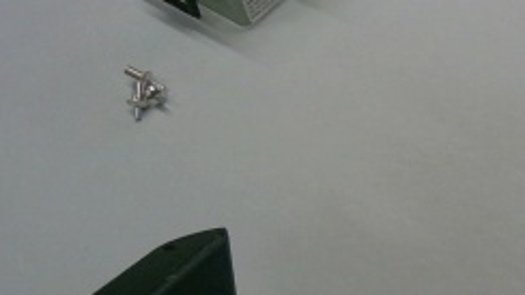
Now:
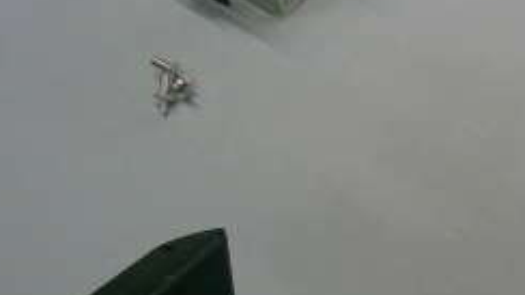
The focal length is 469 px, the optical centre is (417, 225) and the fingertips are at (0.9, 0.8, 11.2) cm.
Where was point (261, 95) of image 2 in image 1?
[231, 100]
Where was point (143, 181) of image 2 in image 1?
[117, 184]
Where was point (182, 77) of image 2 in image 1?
[154, 84]
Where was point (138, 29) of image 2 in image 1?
[113, 41]
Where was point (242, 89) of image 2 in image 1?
[212, 95]
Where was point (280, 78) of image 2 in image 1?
[249, 84]
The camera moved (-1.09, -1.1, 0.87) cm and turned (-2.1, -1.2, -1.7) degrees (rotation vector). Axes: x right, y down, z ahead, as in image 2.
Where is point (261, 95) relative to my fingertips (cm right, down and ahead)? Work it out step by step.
In image 1: (231, 100)
Lens distortion: small
With the camera's turn undone = (231, 100) rotated by (2.1, 1.2, 1.7) degrees = (244, 77)
Parallax in y = 77 - 95 = -18 px
Pixels from centre = 77 - 225 = -148 px
Depth = (focal length * move down - pixels from centre * move ahead) / parallax = (469 * (-1.1) - (-148) * 0.87) / (-18) = (-515.9 - (-128.76)) / (-18) = -387.14 / (-18) = 21.5 cm
Right of the camera = (x - centre x) * depth / focal length = (261 - 417) * 21.5 / 469 = -7.2 cm
Down from the camera = (y - centre y) * depth / focal length = (95 - 225) * 21.5 / 469 = -6.0 cm
From the fingertips = (right, down, depth) - fingertips = (-7.2, -6.0, 21.5) - (0.9, 0.8, 11.2) = (-8.1, -6.8, 10.3) cm
Would the fingertips close on that exact spot? no
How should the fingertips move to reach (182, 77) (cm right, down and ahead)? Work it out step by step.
In image 1: (154, 84)
Lens distortion: small
With the camera's turn undone = (154, 84) rotated by (2.1, 1.2, 1.7) degrees = (168, 59)
Parallax in y = 59 - 77 = -18 px
Pixels from centre = 59 - 225 = -166 px
Depth = (focal length * move down - pixels from centre * move ahead) / parallax = (469 * (-1.1) - (-166) * 0.87) / (-18) = (-515.9 - (-144.42)) / (-18) = -371.48 / (-18) = 20.6 cm
Right of the camera = (x - centre x) * depth / focal length = (182 - 417) * 20.6 / 469 = -10.3 cm
Down from the camera = (y - centre y) * depth / focal length = (77 - 225) * 20.6 / 469 = -6.5 cm
From the fingertips = (right, down, depth) - fingertips = (-10.3, -6.5, 20.6) - (0.9, 0.8, 11.2) = (-11.2, -7.3, 9.4) cm
Would the fingertips close on that exact spot? no
